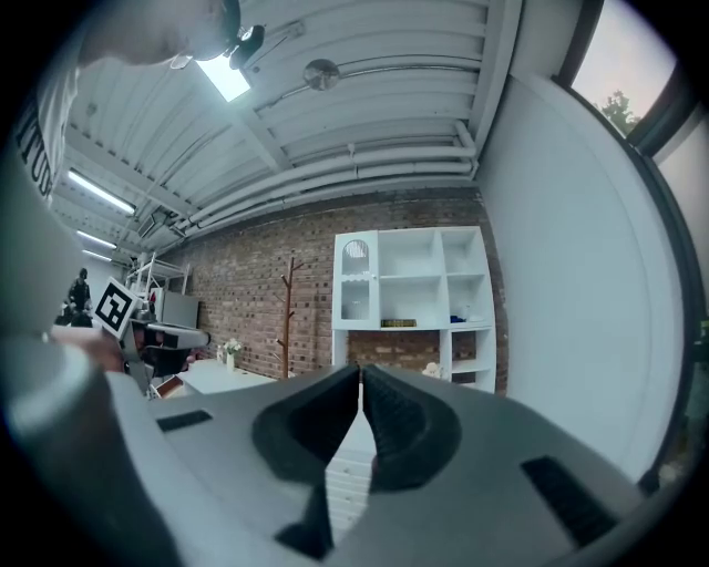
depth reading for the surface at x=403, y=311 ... 3.9 feet
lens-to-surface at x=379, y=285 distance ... 3.4 feet
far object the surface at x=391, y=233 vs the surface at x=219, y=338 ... The surface at x=219, y=338
